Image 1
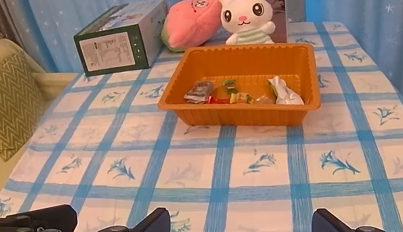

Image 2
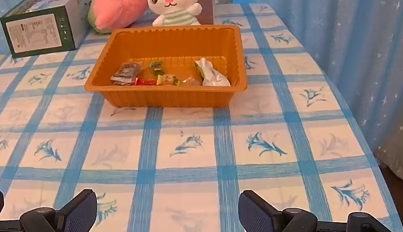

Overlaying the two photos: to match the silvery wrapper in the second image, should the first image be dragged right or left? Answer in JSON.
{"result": "left"}
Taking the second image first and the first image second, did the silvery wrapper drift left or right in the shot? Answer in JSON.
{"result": "right"}
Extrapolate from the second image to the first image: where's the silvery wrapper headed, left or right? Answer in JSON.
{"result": "right"}
